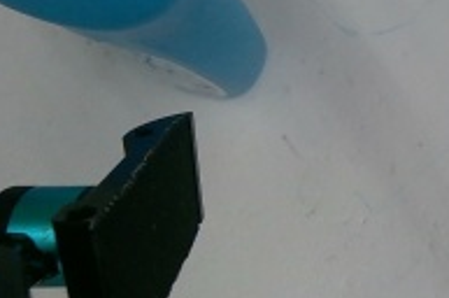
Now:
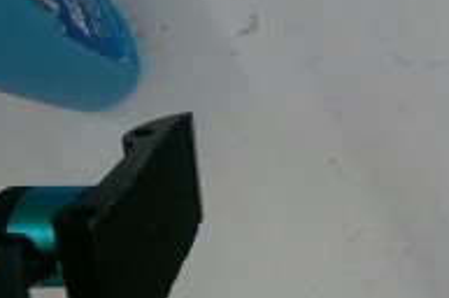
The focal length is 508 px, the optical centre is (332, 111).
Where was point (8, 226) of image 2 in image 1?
on the gripper
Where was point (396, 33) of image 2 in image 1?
[339, 4]
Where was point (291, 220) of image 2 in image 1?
[247, 199]
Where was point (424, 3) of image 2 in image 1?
out of view
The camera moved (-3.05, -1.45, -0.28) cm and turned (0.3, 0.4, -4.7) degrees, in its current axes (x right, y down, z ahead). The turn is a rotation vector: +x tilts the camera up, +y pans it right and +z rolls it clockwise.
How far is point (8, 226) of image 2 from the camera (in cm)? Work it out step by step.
Same point in image 1: it moves with the camera, so can't triangulate
Depth by eye ≈ 7.2 cm
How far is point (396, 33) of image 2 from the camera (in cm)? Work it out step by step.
Same point in image 1: (339, 4)
Lens distortion: small
With the camera's turn undone = (339, 4) rotated by (-0.3, -0.4, 4.7) degrees = (344, 8)
Parallax in x = 344 - 396 = -52 px
Pixels from centre = 344 - 332 = 12 px
Depth = (focal length · move right - pixels from centre · move ahead) / parallax = (508 · (-3.05) - 12 · (-0.28)) / (-52) = (-1549.4 - (-3.36)) / (-52) = -1546.04 / (-52) = 29.7 cm
